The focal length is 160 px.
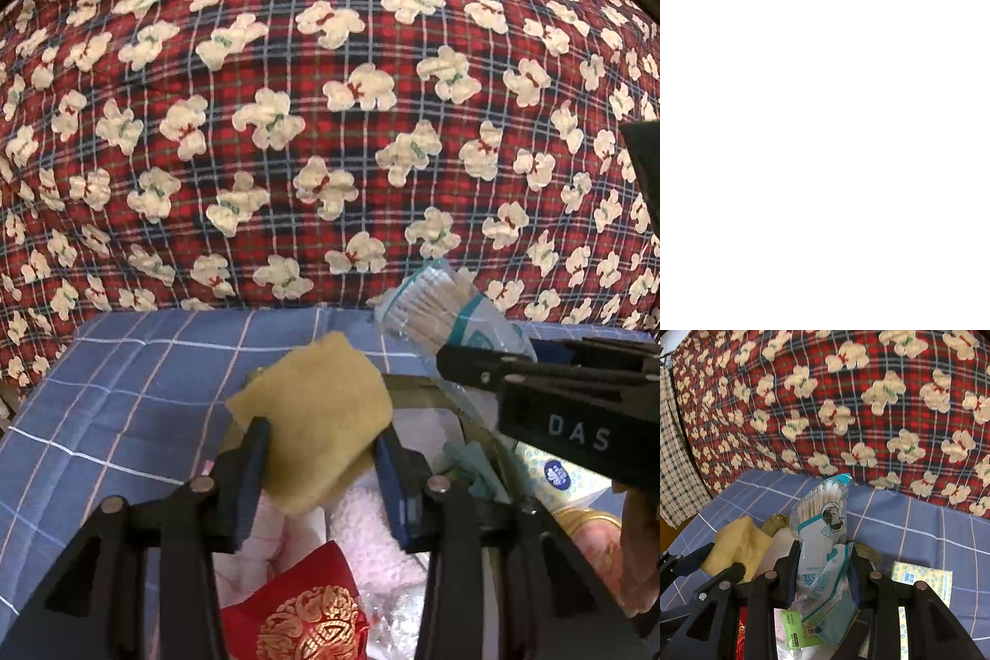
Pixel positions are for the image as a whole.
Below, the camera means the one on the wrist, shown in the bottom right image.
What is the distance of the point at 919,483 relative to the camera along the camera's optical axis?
11.67 inches

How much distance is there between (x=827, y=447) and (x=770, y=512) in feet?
0.641

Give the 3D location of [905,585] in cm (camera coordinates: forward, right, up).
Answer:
(6.8, 4.5, -4.9)

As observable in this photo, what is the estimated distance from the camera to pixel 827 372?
212 mm

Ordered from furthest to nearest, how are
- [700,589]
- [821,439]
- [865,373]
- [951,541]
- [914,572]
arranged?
1. [821,439]
2. [951,541]
3. [865,373]
4. [914,572]
5. [700,589]

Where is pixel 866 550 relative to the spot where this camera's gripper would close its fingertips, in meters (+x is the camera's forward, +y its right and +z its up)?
(0.069, 0.058, -0.029)

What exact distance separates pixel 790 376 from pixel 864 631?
0.443 meters

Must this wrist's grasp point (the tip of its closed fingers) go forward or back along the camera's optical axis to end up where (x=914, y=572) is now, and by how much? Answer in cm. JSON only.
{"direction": "forward", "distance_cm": 2.4}

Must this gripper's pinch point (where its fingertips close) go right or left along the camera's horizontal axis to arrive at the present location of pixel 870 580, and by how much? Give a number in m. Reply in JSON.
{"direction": "right", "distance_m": 0.026}

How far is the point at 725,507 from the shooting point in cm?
37.6

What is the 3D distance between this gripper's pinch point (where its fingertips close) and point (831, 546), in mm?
39

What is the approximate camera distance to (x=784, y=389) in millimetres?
262

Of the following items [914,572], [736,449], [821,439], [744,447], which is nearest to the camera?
[914,572]

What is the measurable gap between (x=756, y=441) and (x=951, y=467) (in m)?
0.502

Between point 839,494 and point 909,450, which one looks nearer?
point 839,494

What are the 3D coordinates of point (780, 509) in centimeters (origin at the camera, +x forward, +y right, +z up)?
(34.7, -10.1, -3.2)

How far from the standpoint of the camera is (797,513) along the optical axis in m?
0.132

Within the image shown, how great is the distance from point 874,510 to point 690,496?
0.989 m

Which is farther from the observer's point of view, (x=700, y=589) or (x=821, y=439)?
(x=821, y=439)

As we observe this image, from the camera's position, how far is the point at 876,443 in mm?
279

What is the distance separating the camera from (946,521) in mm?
258

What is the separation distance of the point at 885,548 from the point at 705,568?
10.22 inches

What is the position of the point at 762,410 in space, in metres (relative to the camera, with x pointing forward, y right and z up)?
(0.321, -0.150, 0.209)

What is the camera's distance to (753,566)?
11.8cm

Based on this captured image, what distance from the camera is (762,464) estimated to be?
516 millimetres

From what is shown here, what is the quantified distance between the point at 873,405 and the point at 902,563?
0.248 m
